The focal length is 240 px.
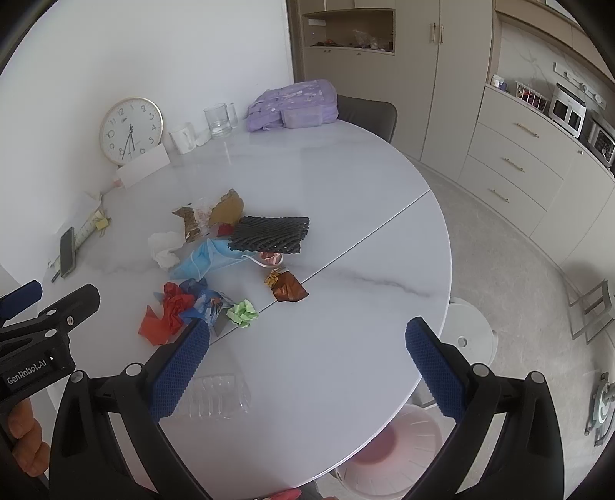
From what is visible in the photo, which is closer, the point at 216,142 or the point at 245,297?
the point at 245,297

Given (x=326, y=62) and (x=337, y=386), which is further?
(x=326, y=62)

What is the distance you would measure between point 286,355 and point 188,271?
0.21 metres

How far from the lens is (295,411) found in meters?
0.26

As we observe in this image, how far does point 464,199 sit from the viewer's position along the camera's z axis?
1595mm

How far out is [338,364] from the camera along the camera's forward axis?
0.29m

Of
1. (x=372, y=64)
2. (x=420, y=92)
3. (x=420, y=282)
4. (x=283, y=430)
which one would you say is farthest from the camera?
(x=372, y=64)

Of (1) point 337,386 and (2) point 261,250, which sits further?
(2) point 261,250

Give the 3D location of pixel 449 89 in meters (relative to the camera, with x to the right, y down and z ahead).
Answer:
(1.067, -1.226, 1.212)

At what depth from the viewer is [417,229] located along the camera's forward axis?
1.420 feet

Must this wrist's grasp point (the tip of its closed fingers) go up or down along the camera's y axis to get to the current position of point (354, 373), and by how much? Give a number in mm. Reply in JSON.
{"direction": "down", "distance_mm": 124}

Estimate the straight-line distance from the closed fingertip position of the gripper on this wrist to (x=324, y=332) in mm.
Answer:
212

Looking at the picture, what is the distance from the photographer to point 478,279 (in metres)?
1.16

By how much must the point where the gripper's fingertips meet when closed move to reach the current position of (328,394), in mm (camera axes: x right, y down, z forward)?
(28, 147, 142)

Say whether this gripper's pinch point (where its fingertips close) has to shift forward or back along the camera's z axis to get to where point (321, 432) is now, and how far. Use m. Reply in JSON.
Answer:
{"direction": "forward", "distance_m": 0.110}

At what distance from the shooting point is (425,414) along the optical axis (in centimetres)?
40.2

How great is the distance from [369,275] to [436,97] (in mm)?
1828

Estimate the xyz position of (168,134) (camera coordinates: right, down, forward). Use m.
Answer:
(-0.522, -0.449, 0.702)

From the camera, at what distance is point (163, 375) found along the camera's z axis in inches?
2.62

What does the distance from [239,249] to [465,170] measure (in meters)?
1.94

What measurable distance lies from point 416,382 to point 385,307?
0.416ft

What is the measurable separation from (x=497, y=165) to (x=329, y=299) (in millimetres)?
1810

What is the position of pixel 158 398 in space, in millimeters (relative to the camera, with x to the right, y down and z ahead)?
(-52, 51, 60)

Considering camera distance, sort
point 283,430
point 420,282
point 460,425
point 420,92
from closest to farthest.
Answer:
point 460,425
point 283,430
point 420,282
point 420,92

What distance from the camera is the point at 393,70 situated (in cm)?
146.3

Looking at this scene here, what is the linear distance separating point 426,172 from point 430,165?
0.08 metres

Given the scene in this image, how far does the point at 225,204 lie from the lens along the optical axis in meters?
0.44
